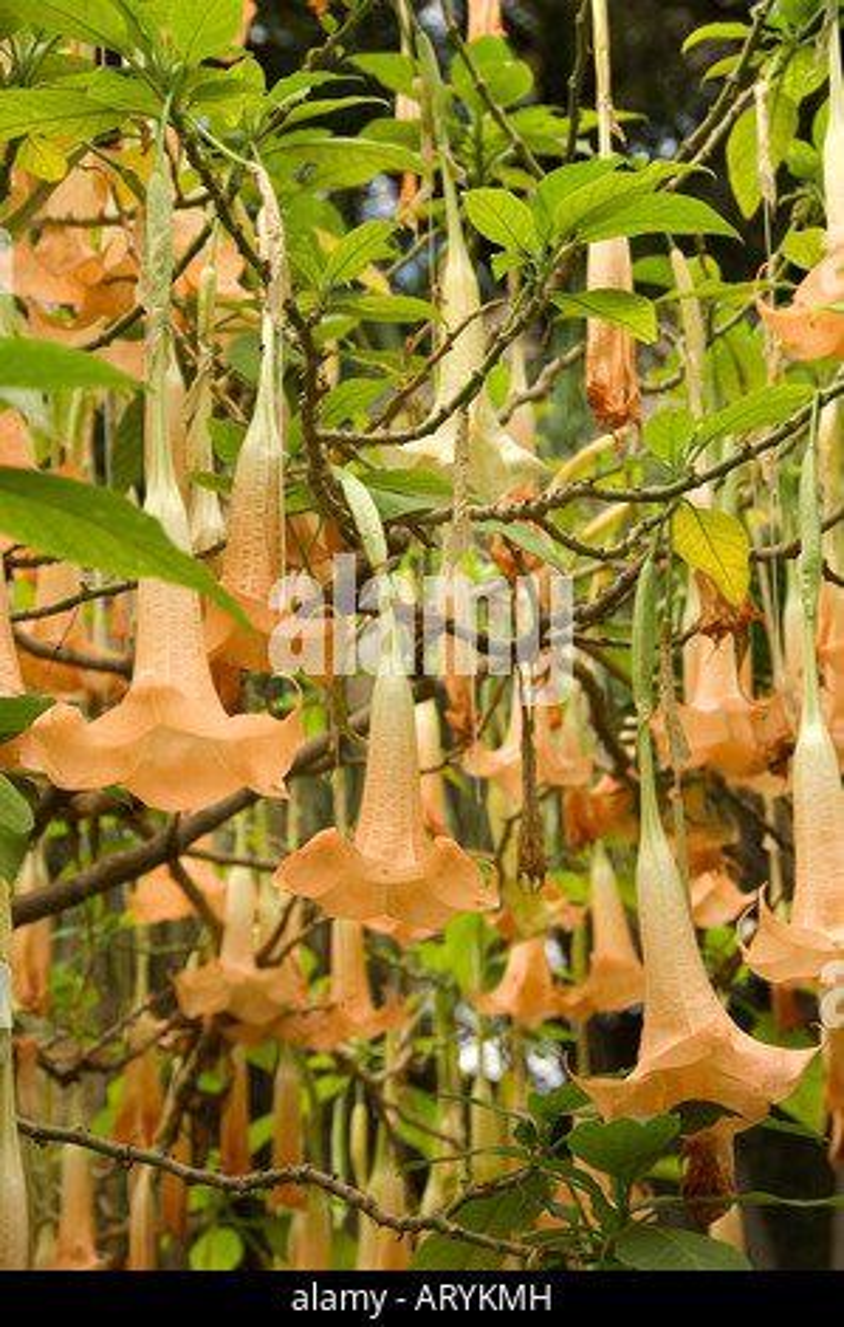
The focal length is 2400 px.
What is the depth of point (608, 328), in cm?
130.5
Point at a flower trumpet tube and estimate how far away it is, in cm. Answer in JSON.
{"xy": [167, 647], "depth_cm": 107.1}
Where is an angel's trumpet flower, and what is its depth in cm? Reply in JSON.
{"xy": [678, 978], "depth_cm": 121.5}
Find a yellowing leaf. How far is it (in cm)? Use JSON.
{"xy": [715, 549], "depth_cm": 134.9}
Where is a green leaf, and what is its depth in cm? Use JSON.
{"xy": [676, 1249], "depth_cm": 127.3}
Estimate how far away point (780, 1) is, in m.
1.555
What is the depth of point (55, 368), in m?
0.899
